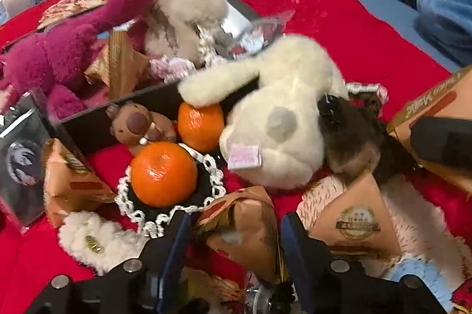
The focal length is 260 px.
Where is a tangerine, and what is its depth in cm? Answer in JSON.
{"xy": [164, 172], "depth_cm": 13.0}
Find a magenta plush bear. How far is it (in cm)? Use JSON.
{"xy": [49, 60], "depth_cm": 15.8}
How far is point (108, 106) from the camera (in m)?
0.146
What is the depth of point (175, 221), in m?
0.102
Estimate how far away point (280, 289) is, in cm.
11.2
